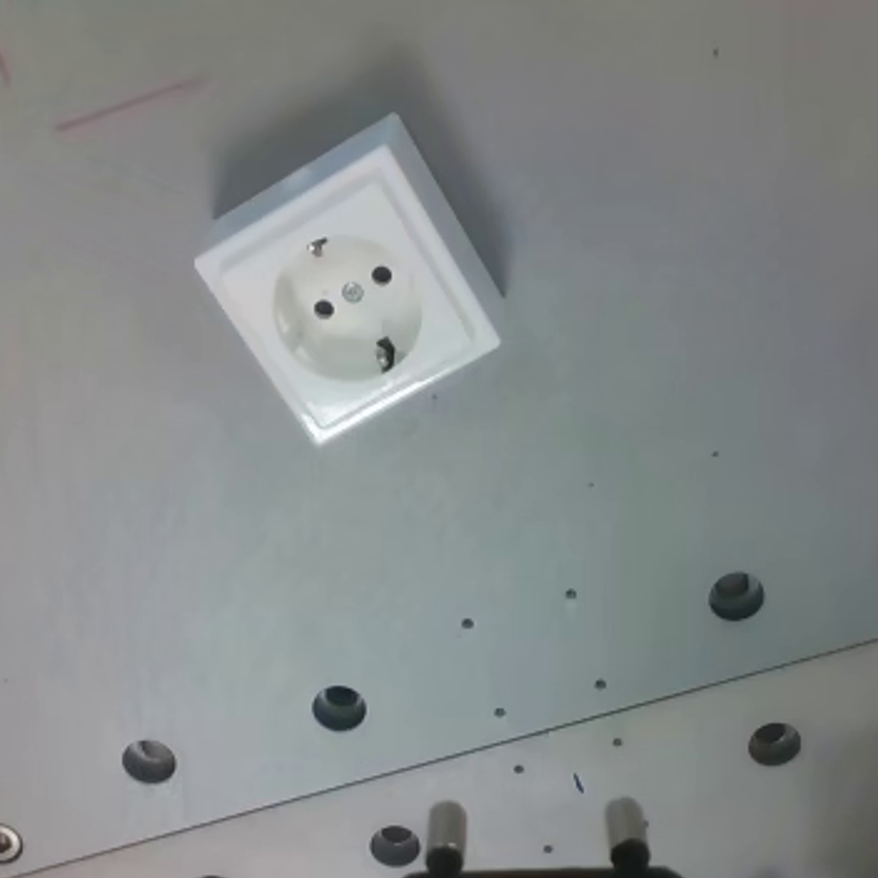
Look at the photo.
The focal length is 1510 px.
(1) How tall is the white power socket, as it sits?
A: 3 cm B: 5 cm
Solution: B: 5 cm
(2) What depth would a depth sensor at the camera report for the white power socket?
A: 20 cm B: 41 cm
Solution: B: 41 cm
